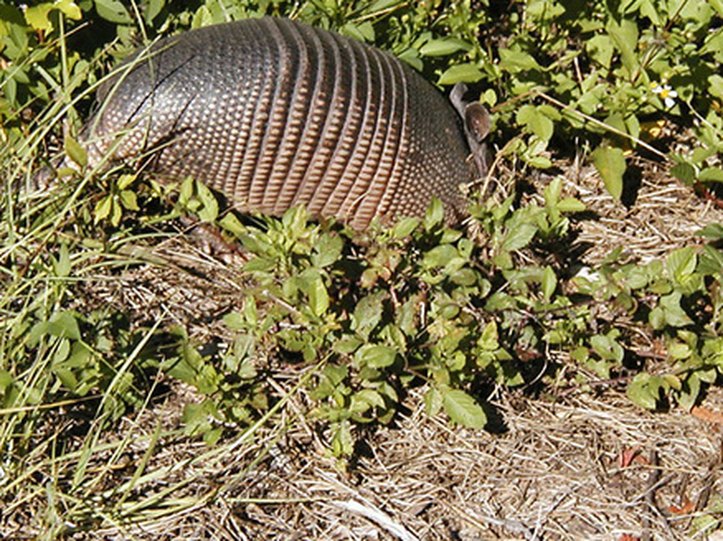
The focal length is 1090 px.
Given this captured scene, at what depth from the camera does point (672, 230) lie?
4.12m

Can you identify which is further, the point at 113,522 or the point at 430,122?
the point at 430,122

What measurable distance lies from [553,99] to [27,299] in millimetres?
2049

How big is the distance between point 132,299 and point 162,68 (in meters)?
0.88

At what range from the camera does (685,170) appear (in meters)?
3.90

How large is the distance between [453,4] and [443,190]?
717 mm

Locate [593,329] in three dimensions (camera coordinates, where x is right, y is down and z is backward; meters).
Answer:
(0.76, 0.19, -3.59)

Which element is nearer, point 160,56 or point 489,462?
point 489,462

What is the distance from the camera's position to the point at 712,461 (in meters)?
3.34

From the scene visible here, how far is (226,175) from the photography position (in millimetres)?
4116

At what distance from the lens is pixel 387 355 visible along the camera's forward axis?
3.17 meters

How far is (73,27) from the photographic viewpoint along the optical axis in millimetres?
4211

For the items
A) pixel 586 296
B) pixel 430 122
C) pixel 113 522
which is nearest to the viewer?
pixel 113 522

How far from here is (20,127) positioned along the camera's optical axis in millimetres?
4068

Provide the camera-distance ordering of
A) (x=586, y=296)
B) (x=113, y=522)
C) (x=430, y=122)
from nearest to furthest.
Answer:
(x=113, y=522) < (x=586, y=296) < (x=430, y=122)

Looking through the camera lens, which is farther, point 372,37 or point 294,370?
point 372,37

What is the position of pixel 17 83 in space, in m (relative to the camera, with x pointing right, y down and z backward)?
(-1.23, -0.67, -3.92)

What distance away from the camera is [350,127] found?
4150mm

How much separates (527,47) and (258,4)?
1073 mm

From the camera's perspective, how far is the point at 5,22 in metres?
3.79

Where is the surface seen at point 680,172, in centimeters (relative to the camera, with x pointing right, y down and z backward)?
(114, -35, -390)

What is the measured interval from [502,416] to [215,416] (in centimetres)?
91

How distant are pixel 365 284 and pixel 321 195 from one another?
2.69 ft
